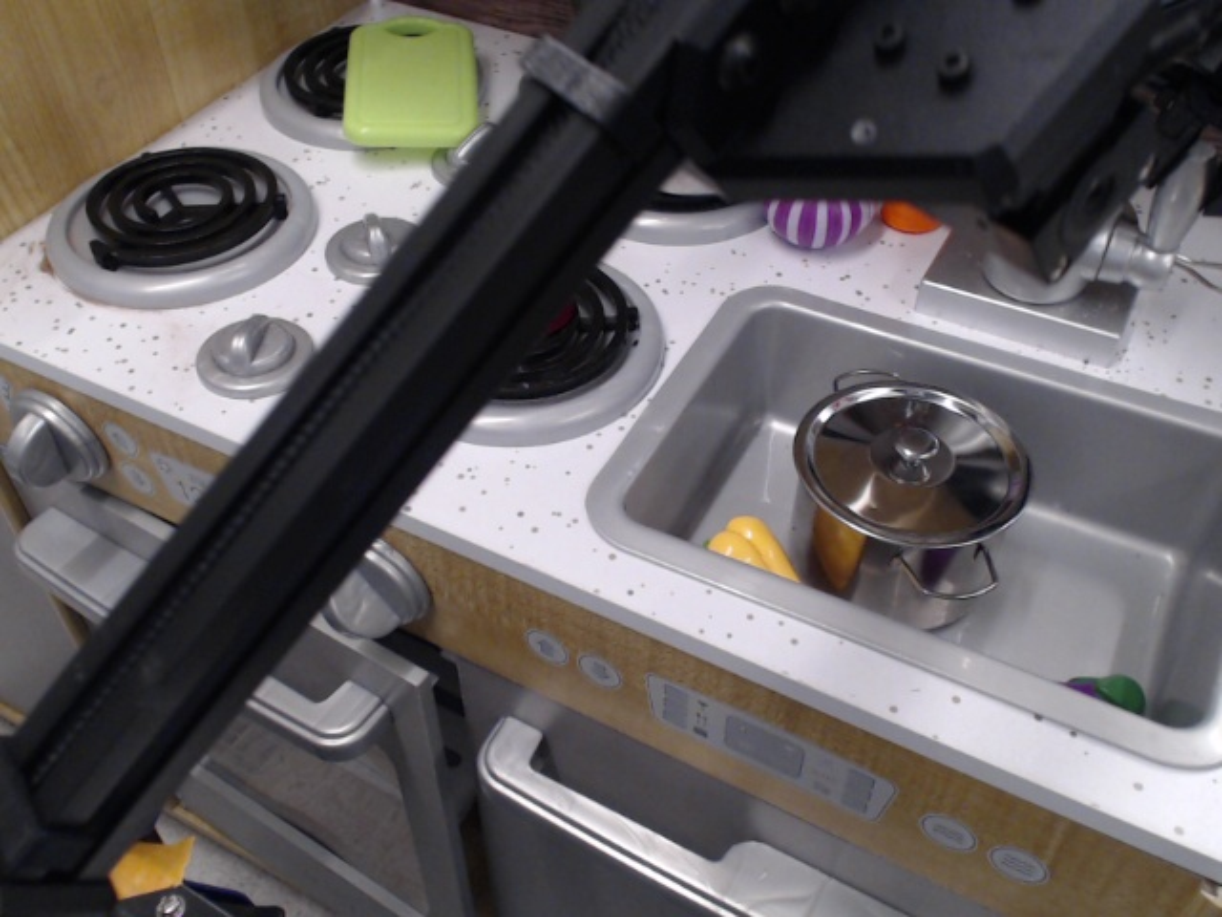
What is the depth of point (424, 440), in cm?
18.9
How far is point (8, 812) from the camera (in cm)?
19.0
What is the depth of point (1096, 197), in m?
0.203
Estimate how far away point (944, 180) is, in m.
0.172
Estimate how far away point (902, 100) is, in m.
0.174
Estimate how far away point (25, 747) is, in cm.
19.3
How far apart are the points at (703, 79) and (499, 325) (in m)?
0.049
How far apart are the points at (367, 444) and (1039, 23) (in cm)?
11.8
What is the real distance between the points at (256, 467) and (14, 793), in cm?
6.8
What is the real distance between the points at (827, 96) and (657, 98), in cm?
2.7
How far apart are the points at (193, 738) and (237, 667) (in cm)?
1.5
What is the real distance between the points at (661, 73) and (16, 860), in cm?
16.0
